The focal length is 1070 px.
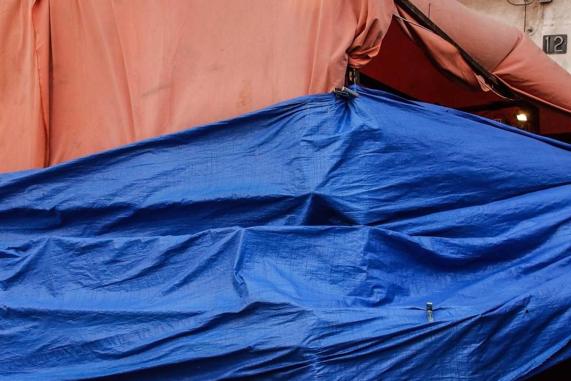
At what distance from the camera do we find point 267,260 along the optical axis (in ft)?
16.6

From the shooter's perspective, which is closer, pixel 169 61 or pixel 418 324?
pixel 418 324

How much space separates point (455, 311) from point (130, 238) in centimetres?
168

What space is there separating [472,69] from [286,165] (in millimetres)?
1481

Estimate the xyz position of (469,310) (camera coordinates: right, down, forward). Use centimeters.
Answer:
(84, 55, 495)

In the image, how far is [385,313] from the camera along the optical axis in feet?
15.9

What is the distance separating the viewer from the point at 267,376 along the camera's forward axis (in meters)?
4.85

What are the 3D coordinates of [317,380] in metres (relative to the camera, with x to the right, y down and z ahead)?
(0.14, 0.83, 4.70)

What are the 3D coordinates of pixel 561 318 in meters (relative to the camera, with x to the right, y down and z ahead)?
(1.30, 0.61, 5.12)

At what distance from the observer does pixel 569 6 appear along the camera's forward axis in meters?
10.7

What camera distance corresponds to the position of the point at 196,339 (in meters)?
5.02

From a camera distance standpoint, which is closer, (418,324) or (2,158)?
(418,324)

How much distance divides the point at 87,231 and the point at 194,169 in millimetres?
727

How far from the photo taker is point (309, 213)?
5140 millimetres

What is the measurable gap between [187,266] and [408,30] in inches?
66.3

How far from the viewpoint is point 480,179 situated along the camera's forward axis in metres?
5.63

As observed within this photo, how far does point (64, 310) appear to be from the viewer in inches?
213

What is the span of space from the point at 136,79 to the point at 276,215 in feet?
3.92

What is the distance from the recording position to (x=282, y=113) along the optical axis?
17.3 feet

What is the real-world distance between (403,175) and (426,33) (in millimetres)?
901
